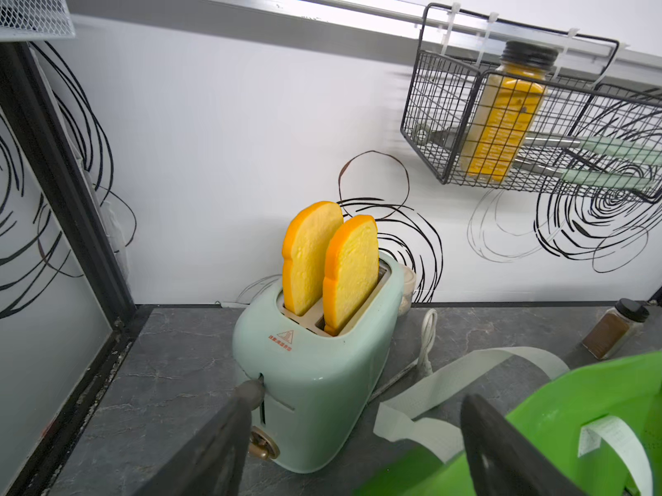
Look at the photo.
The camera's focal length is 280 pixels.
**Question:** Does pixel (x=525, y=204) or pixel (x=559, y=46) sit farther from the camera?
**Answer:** Pixel (x=525, y=204).

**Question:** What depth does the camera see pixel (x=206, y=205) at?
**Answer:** About 457 mm.

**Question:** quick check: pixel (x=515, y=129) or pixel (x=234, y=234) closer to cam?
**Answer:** Pixel (x=515, y=129).

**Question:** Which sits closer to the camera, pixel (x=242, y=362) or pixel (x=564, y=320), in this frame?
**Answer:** Pixel (x=242, y=362).

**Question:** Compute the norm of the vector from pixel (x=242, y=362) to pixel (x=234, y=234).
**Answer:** About 266 mm.

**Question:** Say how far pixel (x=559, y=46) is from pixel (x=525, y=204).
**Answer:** About 248 mm.

